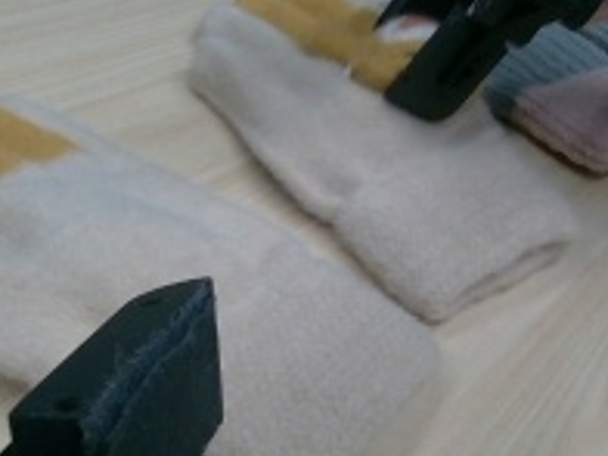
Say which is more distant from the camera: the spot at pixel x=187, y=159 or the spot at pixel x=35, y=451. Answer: the spot at pixel x=187, y=159
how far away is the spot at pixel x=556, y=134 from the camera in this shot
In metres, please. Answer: 0.27 m
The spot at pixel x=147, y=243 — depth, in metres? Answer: 0.20 m
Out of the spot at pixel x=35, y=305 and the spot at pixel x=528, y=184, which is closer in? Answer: the spot at pixel x=35, y=305
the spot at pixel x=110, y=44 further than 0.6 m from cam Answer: nope
